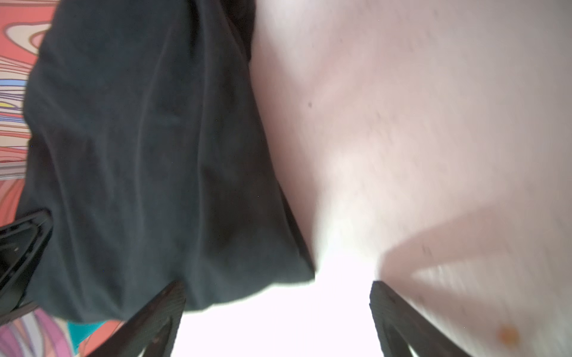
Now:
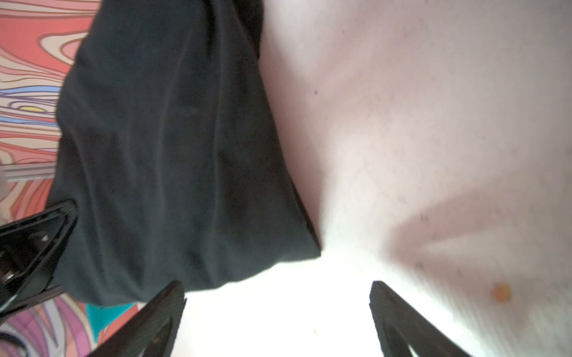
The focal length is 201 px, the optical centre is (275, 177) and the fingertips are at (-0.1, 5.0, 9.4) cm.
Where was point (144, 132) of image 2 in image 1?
[121, 139]
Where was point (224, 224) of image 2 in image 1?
[210, 245]
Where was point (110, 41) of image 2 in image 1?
[77, 34]
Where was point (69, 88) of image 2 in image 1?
[35, 85]
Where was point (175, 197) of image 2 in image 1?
[154, 216]
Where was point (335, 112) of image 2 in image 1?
[330, 127]
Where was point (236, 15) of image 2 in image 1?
[223, 14]
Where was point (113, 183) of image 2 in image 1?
[89, 193]
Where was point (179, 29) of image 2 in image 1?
[157, 26]
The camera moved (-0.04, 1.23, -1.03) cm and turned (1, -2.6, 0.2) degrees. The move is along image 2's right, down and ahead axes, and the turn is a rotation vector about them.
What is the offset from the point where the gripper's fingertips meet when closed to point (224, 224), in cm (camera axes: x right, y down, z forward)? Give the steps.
Same point in image 1: (210, 245)
Lens distortion: small
Without the rotation = (210, 245) rotated by (-1, 2.6, -0.2) degrees = (220, 248)
Parallax in y = 248 - 224 = 24 px
Pixels from centre = 248 - 177 = 71 px
Depth = (focal length · move down - pixels from centre · move ahead) / parallax = (201 · 1.23 - 71 · (-1.03)) / 24 = (247.23 - (-73.13)) / 24 = 320.36 / 24 = 13.3 cm
Right of the camera ≈ -3.4 cm
Down from the camera ≈ 2.9 cm
Offset = (right, down, depth) - fingertips = (-3.4, 2.9, 13.3) - (-0.1, 5.0, 9.4) = (-3.3, -2.1, 3.9) cm
Between the fingers? no
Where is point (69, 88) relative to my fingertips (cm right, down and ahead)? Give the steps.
Same point in image 1: (35, 85)
Lens distortion: small
Without the rotation = (35, 85) rotated by (-1, 2.6, -0.2) degrees = (57, 94)
Parallax in x = 57 - 69 = -12 px
Pixels from centre = 57 - 275 = -218 px
Depth = (focal length · move right - pixels from centre · move ahead) / parallax = (201 · (-0.04) - (-218) · (-1.03)) / (-12) = (-8.04 - 224.54) / (-12) = -232.58 / (-12) = 19.4 cm
Right of the camera ≈ -19.9 cm
Down from the camera ≈ -8.1 cm
Offset = (right, down, depth) - fingertips = (-19.9, -8.1, 19.4) - (-0.1, 5.0, 9.4) = (-19.8, -13.1, 10.0) cm
Between the fingers? no
